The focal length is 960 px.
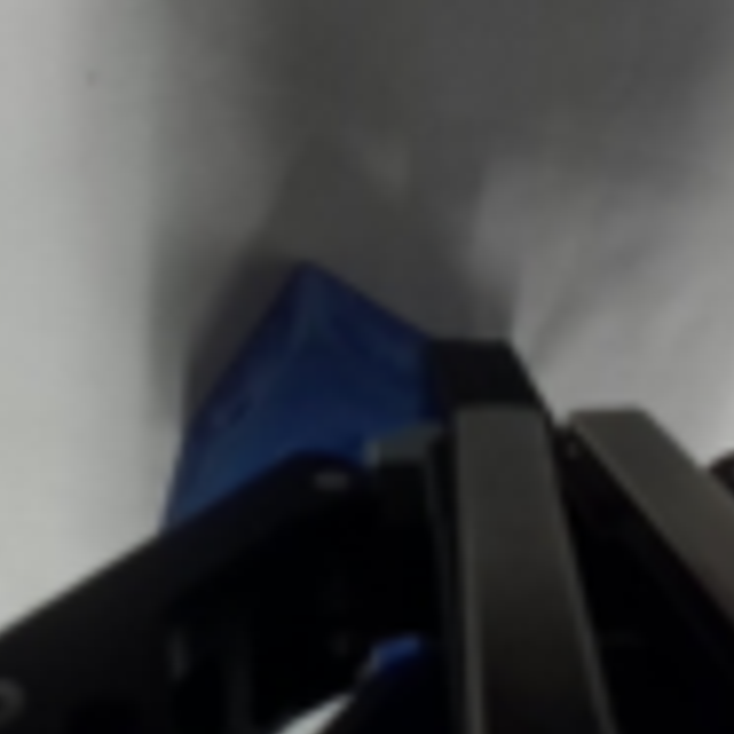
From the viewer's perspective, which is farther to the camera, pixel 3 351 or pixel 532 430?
pixel 3 351

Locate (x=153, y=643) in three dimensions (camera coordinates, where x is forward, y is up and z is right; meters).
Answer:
(0.089, -0.025, -0.020)

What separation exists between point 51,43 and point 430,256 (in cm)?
9.4

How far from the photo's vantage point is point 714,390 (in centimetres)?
22.9

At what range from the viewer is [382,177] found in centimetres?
20.6

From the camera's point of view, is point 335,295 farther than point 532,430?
Yes

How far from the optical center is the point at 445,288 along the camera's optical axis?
0.21 m

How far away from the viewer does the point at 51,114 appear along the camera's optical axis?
195 millimetres

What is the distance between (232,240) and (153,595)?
12.4 centimetres

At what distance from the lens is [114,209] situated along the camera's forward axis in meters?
0.20

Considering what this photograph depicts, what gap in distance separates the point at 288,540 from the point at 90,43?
13.1cm

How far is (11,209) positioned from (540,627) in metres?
0.16

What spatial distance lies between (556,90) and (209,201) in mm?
78

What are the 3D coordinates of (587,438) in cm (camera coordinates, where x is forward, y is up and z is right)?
(11.7, -0.8, 2.6)

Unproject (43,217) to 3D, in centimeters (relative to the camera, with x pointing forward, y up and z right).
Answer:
(20.3, 3.3, -7.1)

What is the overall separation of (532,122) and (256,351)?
0.08 m

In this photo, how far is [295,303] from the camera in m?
0.20

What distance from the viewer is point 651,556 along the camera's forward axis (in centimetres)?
9.9

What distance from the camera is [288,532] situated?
0.11 m

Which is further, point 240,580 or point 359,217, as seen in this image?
point 359,217

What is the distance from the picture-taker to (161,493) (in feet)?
0.75

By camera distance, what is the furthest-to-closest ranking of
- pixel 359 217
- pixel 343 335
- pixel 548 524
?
pixel 359 217, pixel 343 335, pixel 548 524

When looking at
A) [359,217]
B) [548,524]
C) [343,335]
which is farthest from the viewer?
[359,217]
